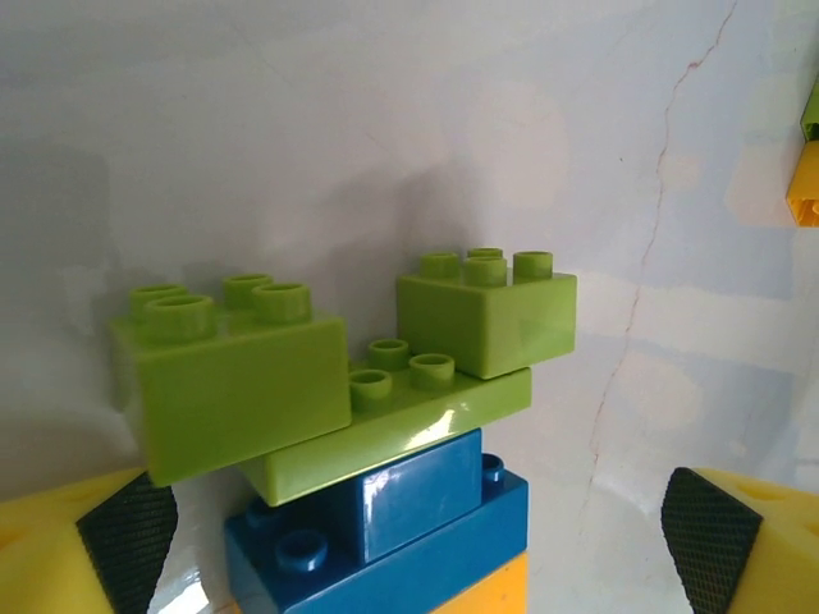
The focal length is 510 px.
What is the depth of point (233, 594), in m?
0.107
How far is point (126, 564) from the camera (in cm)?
8.0
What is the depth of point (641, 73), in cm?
17.7
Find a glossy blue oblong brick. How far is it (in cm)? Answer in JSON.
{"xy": [381, 508], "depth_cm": 9.3}
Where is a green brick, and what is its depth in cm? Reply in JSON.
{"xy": [502, 320], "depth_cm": 10.5}
